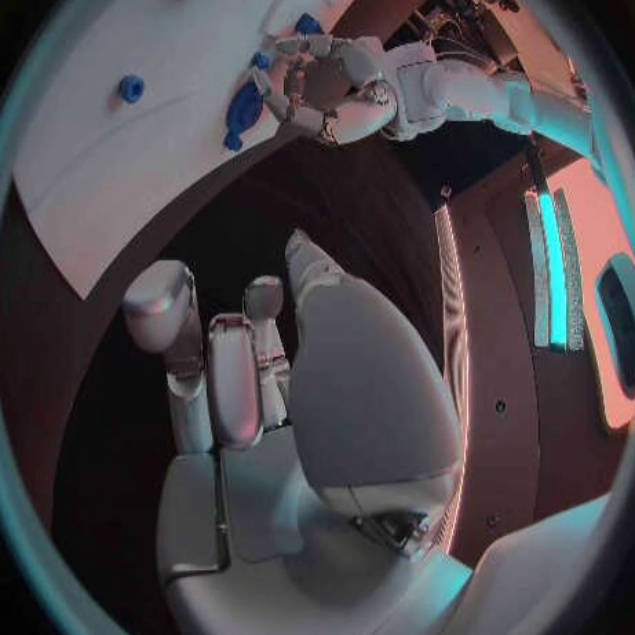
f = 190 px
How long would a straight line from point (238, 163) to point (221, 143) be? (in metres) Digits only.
0.119
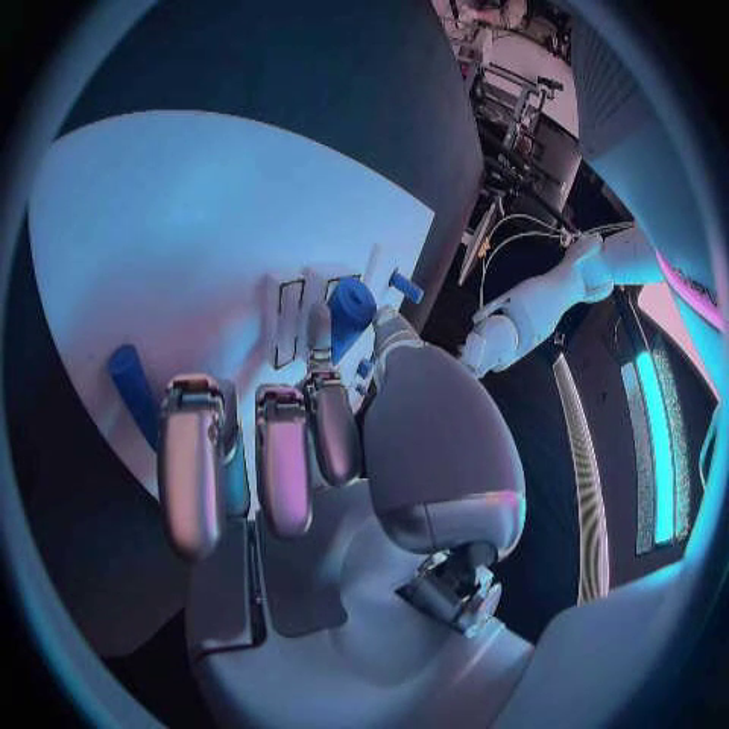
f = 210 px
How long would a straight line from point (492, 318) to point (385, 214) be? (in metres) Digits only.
0.287
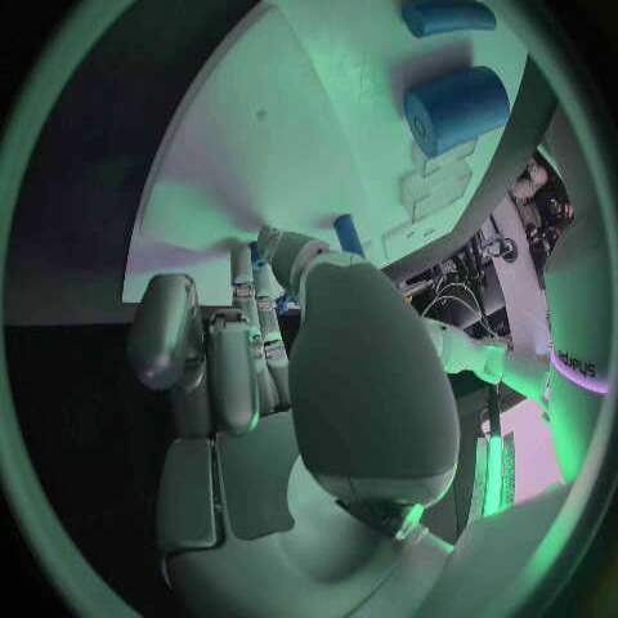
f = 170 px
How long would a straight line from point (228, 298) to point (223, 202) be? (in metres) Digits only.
0.148
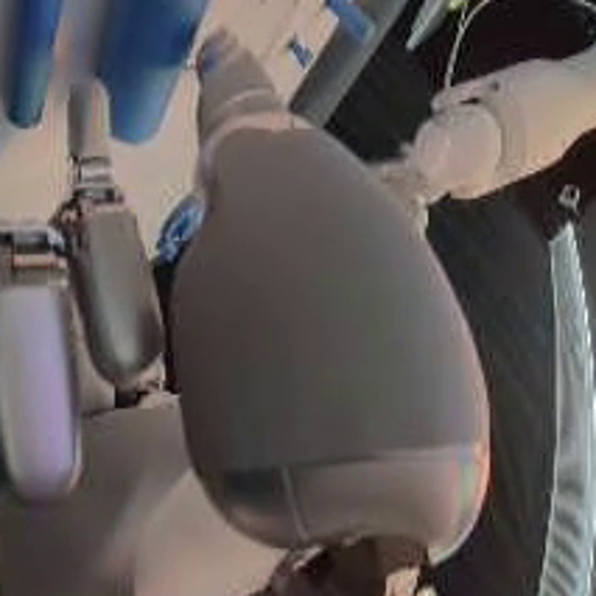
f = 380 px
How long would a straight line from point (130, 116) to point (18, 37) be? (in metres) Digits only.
0.057
